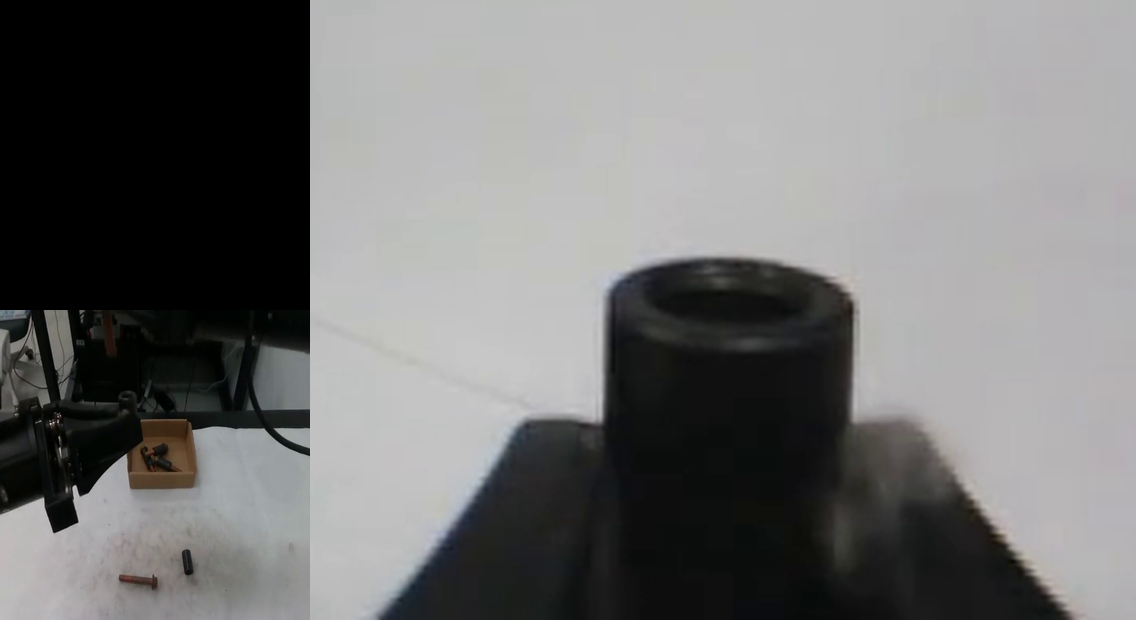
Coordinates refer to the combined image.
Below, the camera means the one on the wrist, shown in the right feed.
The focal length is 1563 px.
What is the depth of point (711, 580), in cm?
10.1
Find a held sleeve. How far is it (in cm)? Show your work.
Location: (730, 567)
Endpoints: (612, 528), (829, 528)
Size in pixels = 829 − 612 = 217 px
Physical size ≈ 1.4 cm
Depth = focal length × physical size ÷ size in pixels = 1563 × 1.4 ÷ 217 = 10.1 cm
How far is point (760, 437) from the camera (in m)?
0.10
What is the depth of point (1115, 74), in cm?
63.2
